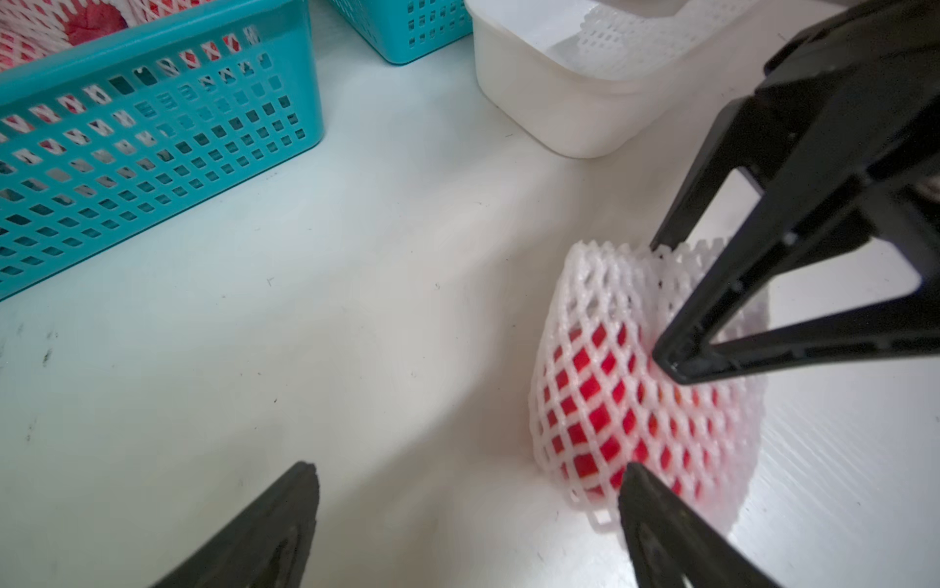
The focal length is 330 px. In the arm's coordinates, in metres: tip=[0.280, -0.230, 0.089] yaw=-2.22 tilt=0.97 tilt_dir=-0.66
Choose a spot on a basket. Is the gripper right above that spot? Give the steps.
Basket: at (145, 119)
Spot straight below the gripper: (466, 481)
Gap right in the image ≈ -0.165 m
Gap up in the image ≈ 0.153 m
Image right, in the arm's axes = (cos(yaw), sin(yaw)) = (cos(-2.22), sin(-2.22)) = (-0.605, -0.797)
Image up, in the arm's axes = (-sin(yaw), cos(yaw)) = (0.797, -0.605)
Move = gap right · image right + gap up · image up = -0.165 · (-0.605, -0.797) + 0.153 · (0.797, -0.605) = (0.222, 0.039) m
New position = tip + move = (0.280, -0.230) + (0.222, 0.039) = (0.502, -0.191) m
Length of the move = √(0.222² + 0.039²) = 0.225 m
Lined up (within 0.02 m)? 0.225 ≥ 0.02, so no
